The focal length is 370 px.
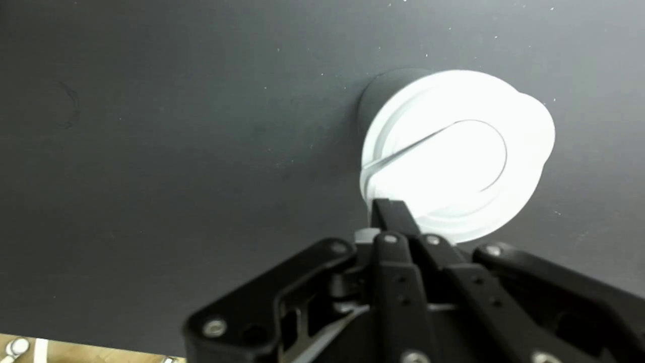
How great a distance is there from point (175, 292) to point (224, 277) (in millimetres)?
77

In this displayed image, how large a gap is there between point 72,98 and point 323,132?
0.300 m

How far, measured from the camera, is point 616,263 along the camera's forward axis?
43.6 centimetres

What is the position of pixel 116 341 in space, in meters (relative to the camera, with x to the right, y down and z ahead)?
(-0.304, 0.231, 0.540)

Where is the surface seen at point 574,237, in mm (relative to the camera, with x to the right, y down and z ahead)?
(290, 63, 431)

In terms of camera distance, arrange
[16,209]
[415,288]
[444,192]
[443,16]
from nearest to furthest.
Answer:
[415,288]
[444,192]
[443,16]
[16,209]

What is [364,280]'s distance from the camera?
12.4 centimetres

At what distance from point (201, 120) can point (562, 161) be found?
0.407 metres

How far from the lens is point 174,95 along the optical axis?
0.425m

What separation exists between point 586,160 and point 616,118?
1.97 inches

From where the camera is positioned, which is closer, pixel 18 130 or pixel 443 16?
pixel 443 16

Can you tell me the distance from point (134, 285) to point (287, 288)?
492 millimetres

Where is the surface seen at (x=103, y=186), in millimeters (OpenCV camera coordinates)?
(-280, 4, 467)

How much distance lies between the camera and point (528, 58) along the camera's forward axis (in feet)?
1.243

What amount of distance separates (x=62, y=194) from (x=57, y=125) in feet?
0.298

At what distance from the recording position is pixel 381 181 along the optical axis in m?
0.174

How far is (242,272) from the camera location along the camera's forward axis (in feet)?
1.595

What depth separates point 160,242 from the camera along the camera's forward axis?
484 mm

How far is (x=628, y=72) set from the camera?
0.374 meters

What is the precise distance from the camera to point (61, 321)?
53.7 centimetres

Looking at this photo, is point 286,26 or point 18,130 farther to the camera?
point 18,130

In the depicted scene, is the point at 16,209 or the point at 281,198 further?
the point at 16,209

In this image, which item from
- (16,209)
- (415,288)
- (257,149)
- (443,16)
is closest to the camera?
(415,288)
